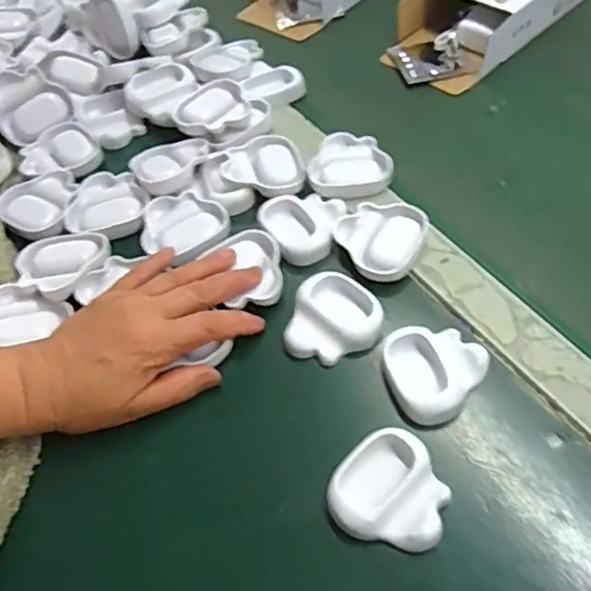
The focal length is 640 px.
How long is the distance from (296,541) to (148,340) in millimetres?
143

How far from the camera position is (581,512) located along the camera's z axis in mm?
332

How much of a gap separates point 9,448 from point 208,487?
5.01 inches

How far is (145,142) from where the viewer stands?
55.6cm

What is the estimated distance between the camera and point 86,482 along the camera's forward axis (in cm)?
39.0

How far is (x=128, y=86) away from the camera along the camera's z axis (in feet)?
1.860

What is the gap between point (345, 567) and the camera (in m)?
0.343

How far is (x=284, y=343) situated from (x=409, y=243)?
0.368 feet

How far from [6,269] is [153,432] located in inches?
6.79

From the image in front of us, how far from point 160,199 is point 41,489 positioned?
223mm

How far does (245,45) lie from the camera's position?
596mm

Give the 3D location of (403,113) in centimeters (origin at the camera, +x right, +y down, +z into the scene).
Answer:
(9.8, -16.2, 55.7)

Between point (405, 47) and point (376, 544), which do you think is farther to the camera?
point (405, 47)

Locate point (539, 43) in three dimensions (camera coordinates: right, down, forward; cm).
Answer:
(22.8, -23.6, 57.1)

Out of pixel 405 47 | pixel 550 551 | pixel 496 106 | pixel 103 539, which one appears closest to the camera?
pixel 550 551

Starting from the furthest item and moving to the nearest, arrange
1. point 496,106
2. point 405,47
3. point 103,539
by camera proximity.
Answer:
point 405,47 > point 496,106 > point 103,539

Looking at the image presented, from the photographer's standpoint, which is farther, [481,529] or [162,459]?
[162,459]

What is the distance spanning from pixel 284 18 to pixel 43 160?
0.279 metres

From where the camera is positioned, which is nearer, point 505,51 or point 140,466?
point 140,466

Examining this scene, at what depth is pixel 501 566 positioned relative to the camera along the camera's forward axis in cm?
32.6

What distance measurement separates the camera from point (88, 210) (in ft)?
1.674

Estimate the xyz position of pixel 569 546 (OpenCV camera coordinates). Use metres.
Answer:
(0.144, 0.131, 0.324)

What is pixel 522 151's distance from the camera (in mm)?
496
